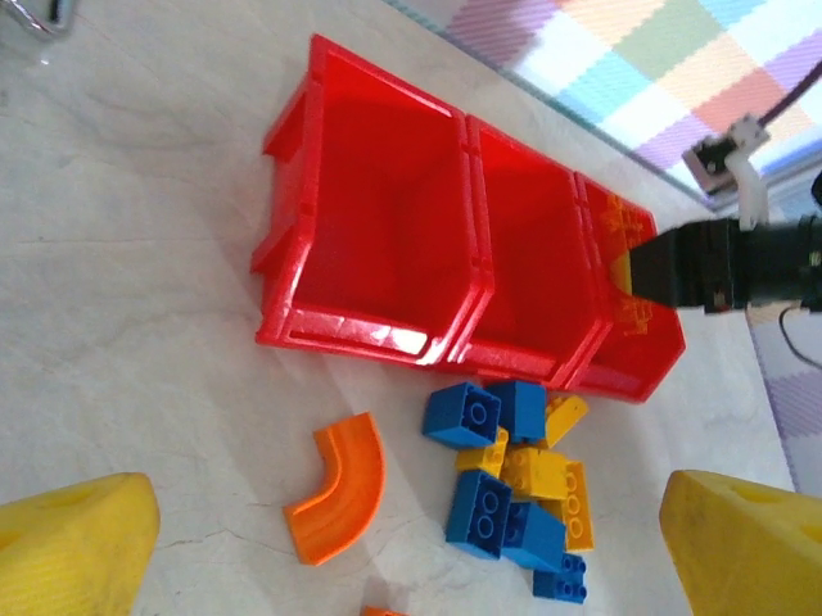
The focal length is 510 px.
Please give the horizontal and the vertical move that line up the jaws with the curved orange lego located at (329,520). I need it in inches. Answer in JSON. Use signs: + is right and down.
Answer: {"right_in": -1.6, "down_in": 6.0}
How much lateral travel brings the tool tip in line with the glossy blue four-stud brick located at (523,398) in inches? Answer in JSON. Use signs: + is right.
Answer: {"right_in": 3.4}
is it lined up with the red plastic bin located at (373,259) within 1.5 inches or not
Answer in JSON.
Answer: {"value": false}
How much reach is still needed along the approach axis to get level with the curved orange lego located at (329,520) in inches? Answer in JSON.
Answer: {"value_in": 5.1}
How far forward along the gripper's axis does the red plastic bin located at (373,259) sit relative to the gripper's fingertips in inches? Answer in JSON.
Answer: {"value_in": 10.9}
